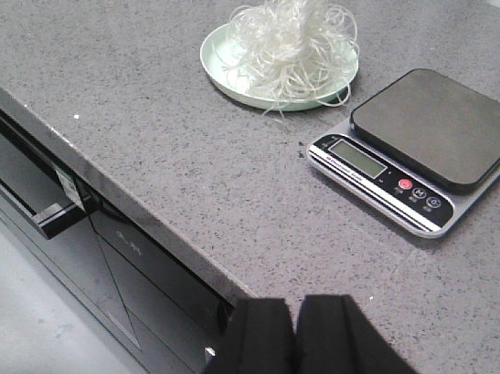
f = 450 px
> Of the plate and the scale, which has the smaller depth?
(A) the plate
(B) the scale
(B) the scale
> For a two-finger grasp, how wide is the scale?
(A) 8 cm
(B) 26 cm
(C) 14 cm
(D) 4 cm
(C) 14 cm
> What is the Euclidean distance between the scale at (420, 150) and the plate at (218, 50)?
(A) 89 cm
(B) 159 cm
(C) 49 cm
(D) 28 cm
(D) 28 cm
